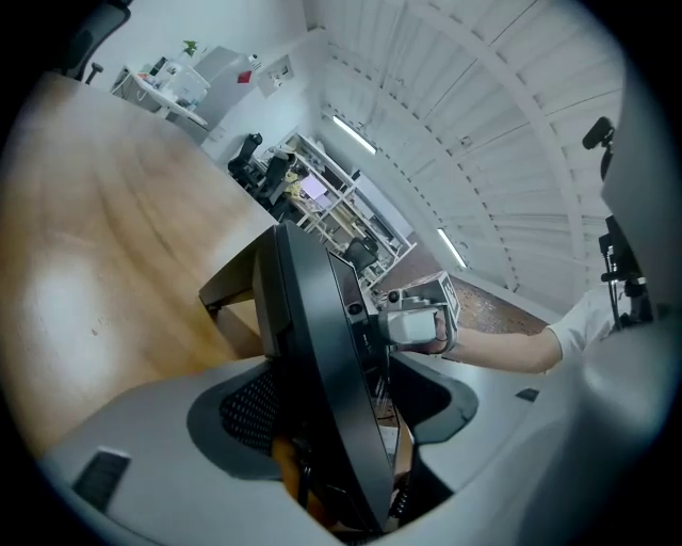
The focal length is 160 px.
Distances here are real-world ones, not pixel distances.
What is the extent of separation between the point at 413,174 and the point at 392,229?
1.329m

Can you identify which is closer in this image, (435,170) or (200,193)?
(200,193)

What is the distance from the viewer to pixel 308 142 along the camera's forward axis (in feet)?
9.801

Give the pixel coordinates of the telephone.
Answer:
(321, 353)

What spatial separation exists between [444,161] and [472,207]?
3.045ft

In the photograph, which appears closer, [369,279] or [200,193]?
[200,193]

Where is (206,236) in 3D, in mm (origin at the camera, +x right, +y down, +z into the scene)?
(-172, -45, 171)

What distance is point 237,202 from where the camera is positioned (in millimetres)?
326

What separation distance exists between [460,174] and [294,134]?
344.9 centimetres

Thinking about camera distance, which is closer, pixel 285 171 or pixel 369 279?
pixel 285 171

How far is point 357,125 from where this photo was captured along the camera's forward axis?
9.278ft

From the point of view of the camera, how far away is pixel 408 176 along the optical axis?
10.250 feet

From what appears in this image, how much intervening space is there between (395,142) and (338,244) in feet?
8.026

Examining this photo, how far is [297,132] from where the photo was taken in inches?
116.01

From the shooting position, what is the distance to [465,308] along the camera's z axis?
307.9cm

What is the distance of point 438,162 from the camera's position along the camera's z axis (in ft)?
6.886

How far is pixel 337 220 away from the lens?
3.381 m

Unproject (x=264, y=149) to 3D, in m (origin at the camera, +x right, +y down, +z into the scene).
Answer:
(-1.517, -2.479, 2.647)
